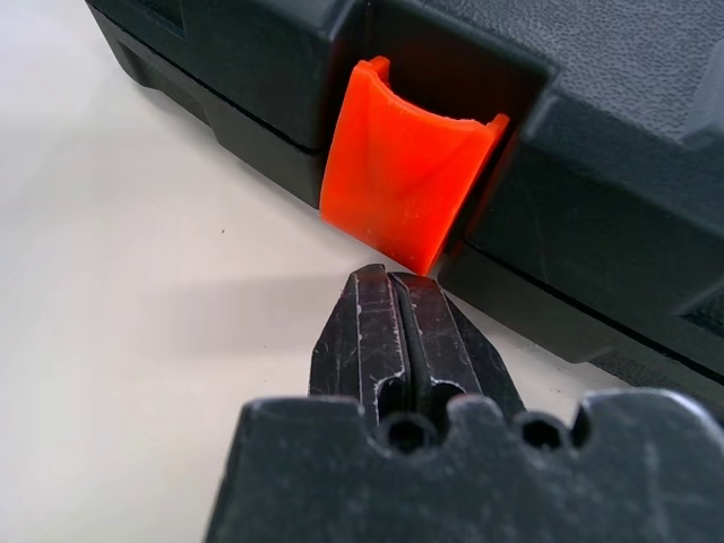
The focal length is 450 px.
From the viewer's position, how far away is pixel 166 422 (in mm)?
99

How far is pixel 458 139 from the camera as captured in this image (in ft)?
0.224

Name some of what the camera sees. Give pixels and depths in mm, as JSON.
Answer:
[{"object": "small orange latch", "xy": [405, 166], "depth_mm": 76}]

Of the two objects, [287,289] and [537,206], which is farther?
[287,289]

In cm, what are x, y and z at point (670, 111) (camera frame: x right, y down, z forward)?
(4.2, -2.1, 6.0)

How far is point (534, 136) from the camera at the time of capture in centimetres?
6.3

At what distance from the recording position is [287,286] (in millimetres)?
115

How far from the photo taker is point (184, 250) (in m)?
0.118

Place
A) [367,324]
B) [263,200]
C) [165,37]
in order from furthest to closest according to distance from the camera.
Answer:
[263,200], [165,37], [367,324]

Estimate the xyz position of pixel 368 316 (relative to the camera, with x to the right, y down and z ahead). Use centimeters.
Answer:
(0.1, 0.8, 7.2)

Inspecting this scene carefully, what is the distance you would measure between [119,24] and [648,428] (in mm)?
130

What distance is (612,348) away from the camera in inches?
3.36

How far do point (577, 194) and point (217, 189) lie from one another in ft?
0.316

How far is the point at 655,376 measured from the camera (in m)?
0.086

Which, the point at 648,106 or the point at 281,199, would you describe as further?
the point at 281,199

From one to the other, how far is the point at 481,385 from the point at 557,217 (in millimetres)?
29

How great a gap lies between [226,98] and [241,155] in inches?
0.96

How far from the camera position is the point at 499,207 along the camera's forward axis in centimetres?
7.6
